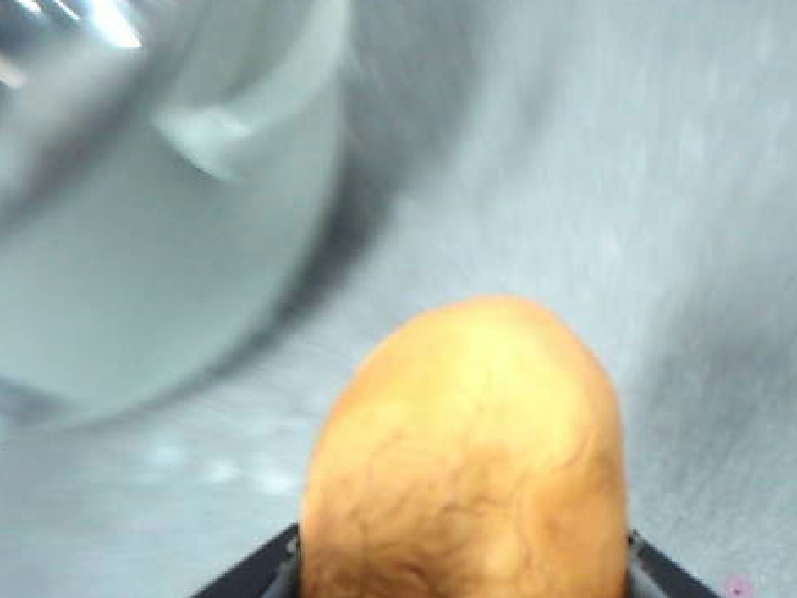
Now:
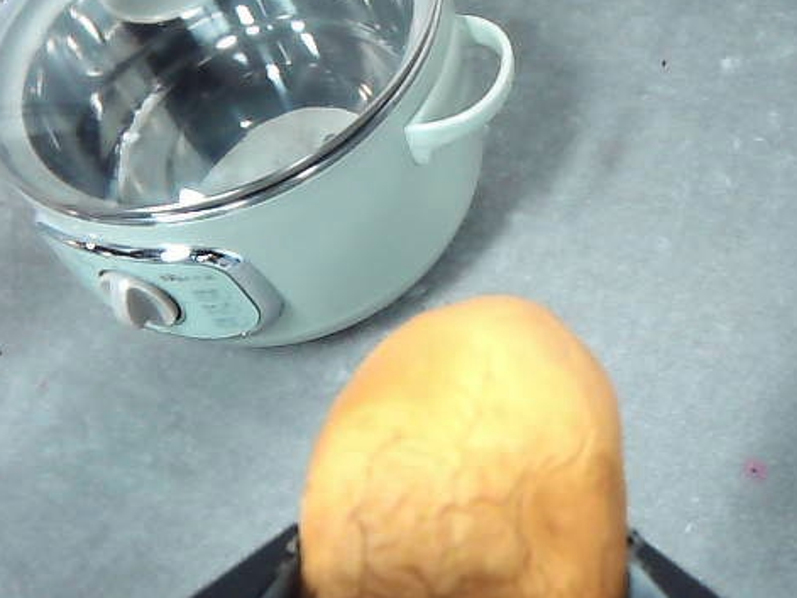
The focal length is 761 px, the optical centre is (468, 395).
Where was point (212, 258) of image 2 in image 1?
out of view
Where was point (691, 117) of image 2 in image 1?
[646, 45]
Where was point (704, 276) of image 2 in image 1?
[666, 297]
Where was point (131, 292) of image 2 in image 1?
out of view
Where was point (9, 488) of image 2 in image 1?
out of view
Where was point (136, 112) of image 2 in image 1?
out of view
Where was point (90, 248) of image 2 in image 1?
out of view
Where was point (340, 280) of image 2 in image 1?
[121, 350]
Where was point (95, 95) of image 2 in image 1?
out of view
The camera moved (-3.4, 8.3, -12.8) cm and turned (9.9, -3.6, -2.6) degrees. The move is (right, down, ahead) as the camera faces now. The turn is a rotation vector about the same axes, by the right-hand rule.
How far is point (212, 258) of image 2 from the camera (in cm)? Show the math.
Match in image 1: out of view, so can't triangulate
Depth by eye ≈ 34.9 cm
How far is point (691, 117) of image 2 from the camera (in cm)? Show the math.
Match in image 1: (646, 45)
Lens distortion: small
Without the rotation = (646, 45) rotated by (-9.9, 3.6, 2.6) degrees = (697, 198)
Disparity in y = 198 − 117 = 81 px
Pixels from centre = 198 − 395 = -197 px
Depth = (focal length × move down − pixels from centre × move ahead) / disparity = (761 × 8.3 − (-197) × (-12.8)) / 81 = (6316.3 − 2521.6) / 81 = 3794.7 / 81 = 46.8 cm
